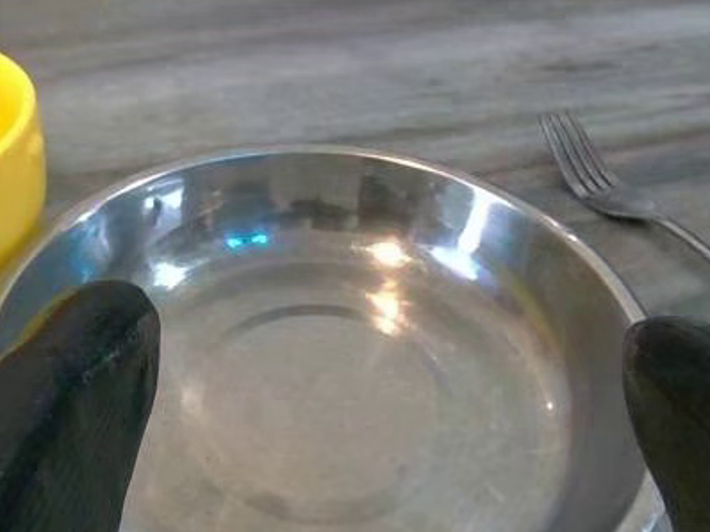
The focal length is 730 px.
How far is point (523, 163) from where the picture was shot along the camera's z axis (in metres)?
0.304

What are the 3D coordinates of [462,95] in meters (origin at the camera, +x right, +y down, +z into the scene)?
(0.051, -0.080, 0.345)

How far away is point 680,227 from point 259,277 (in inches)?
6.36

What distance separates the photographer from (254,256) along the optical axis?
227 mm

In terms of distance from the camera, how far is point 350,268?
0.230 metres

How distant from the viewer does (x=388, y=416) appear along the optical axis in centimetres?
19.7

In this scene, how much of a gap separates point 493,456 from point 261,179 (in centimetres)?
11.0

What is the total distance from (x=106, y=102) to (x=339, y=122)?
0.333 ft

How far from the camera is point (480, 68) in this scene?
1.211 ft

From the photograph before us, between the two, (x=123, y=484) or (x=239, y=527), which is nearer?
(x=123, y=484)

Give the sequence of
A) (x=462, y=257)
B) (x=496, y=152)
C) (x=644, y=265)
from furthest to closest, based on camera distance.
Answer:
(x=496, y=152) → (x=644, y=265) → (x=462, y=257)

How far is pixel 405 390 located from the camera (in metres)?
0.203

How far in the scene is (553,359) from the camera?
203 mm

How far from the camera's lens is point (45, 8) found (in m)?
0.383

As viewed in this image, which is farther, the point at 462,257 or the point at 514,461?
the point at 462,257

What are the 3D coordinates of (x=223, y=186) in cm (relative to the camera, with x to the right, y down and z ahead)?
(-4.1, -2.5, 22.7)

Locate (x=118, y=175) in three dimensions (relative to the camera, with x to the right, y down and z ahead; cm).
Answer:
(-8.9, -3.4, 27.2)

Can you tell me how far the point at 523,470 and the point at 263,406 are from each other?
7.0 cm

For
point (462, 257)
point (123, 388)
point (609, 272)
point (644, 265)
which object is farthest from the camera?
point (644, 265)

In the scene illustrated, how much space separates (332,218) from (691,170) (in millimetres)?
170

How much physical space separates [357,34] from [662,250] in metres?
0.202

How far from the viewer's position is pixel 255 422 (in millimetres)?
192

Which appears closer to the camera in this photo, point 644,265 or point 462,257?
point 462,257
